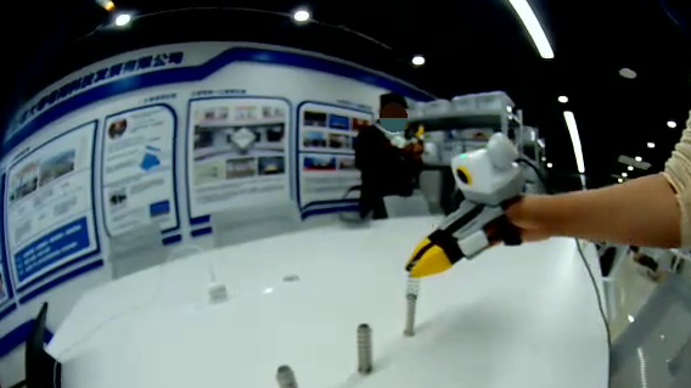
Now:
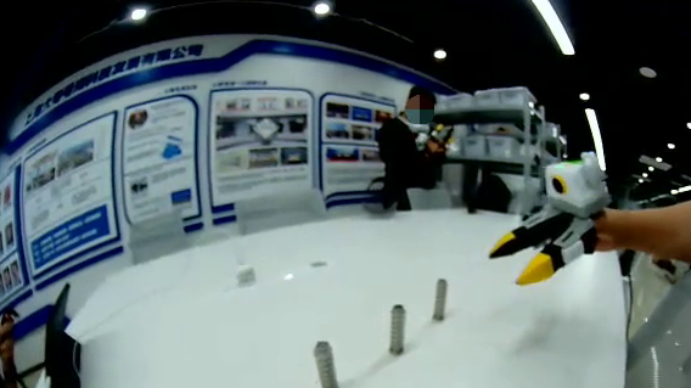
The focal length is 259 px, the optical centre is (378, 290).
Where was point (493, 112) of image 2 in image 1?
[470, 117]
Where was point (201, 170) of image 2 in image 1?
[179, 181]
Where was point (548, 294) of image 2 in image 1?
[522, 300]
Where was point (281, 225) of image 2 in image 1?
[257, 237]
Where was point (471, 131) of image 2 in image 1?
[448, 137]
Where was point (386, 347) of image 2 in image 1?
[354, 366]
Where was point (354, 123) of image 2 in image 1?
[331, 131]
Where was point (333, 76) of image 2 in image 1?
[311, 83]
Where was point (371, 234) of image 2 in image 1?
[346, 244]
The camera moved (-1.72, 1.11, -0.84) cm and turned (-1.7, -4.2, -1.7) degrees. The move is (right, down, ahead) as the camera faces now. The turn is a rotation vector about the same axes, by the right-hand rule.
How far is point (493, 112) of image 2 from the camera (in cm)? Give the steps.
In image 1: (470, 117)
Lens distortion: too large to triangulate
Depth by eye ≈ 198.0 cm
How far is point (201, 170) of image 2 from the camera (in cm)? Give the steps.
In image 1: (179, 181)
Lens distortion: too large to triangulate
Depth by eye ≈ 149.2 cm
